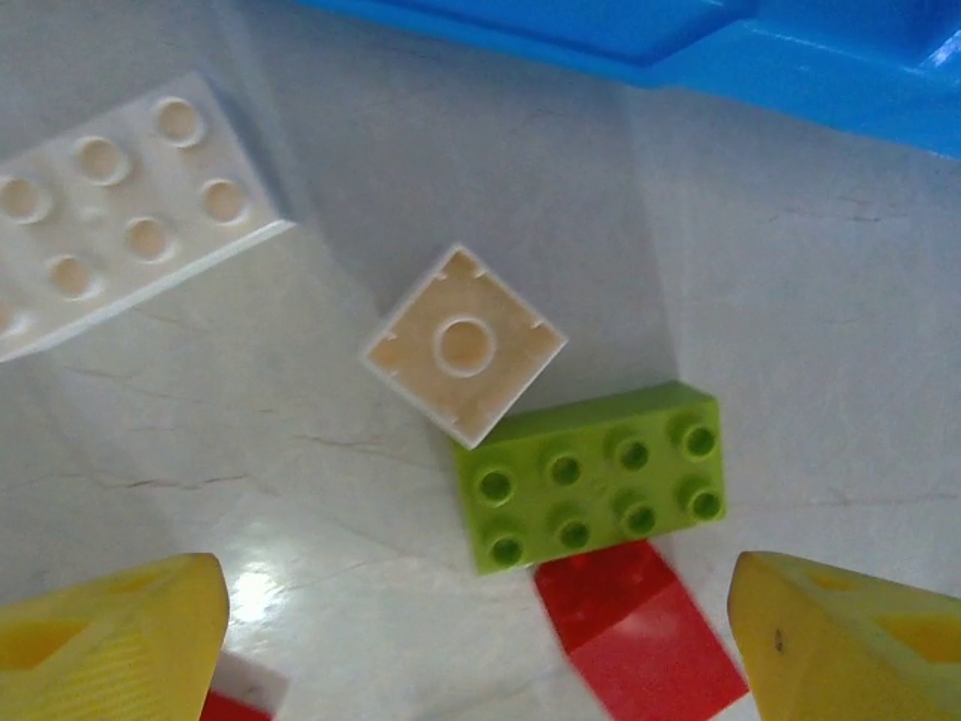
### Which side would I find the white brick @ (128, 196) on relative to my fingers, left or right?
left

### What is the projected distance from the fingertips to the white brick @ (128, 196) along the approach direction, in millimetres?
48

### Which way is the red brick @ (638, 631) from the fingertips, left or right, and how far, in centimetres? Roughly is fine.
4 right

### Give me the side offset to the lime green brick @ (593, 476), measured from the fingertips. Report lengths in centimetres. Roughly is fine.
3 right

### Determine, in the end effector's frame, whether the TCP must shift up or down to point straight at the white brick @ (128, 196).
up

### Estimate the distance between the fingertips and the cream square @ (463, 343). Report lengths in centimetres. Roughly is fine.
5

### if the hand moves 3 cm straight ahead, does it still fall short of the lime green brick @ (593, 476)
yes

